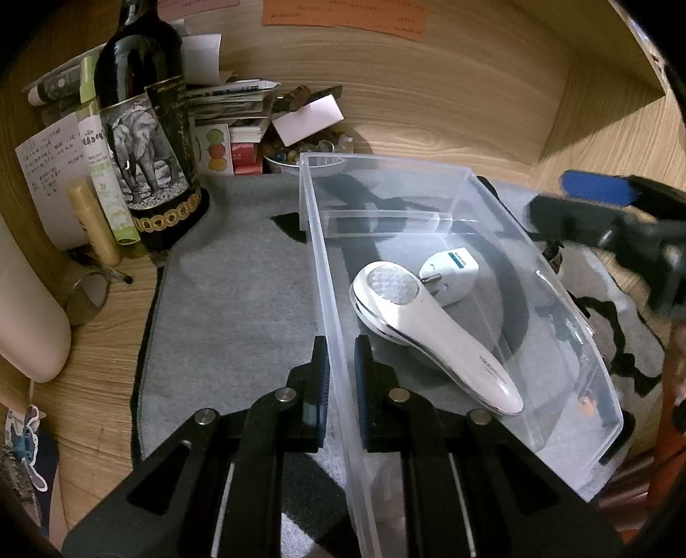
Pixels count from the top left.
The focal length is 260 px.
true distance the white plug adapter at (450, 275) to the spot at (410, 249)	7.1 cm.
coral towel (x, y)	Not in this picture.
